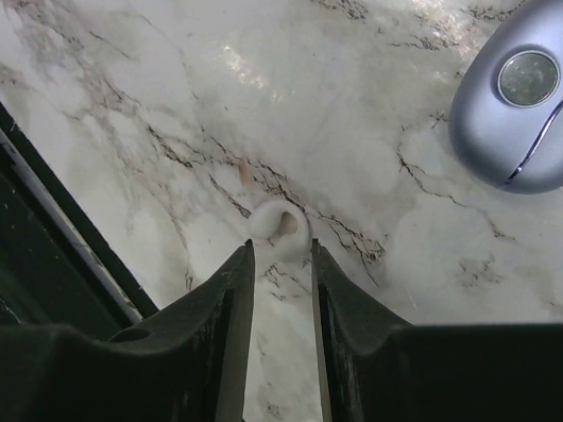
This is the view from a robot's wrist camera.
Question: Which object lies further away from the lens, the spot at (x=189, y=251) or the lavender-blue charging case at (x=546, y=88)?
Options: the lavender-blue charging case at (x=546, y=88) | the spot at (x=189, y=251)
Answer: the spot at (x=189, y=251)

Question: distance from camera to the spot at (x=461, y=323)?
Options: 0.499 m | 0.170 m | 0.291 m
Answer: 0.170 m

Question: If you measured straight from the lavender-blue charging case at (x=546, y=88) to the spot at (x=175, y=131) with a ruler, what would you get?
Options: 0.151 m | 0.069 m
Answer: 0.151 m

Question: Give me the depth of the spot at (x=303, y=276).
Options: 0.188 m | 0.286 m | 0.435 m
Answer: 0.188 m

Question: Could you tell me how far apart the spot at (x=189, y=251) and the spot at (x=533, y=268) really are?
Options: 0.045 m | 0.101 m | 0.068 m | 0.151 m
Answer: 0.151 m

